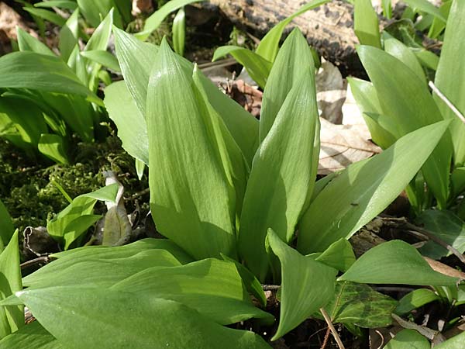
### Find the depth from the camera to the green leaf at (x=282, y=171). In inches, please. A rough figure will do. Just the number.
18

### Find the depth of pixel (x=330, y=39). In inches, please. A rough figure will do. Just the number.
29

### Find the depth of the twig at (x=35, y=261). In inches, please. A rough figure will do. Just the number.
21

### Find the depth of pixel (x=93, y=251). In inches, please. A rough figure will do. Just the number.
18

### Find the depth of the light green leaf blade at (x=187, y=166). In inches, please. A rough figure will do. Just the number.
18

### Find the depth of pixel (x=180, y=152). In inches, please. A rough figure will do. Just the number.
18

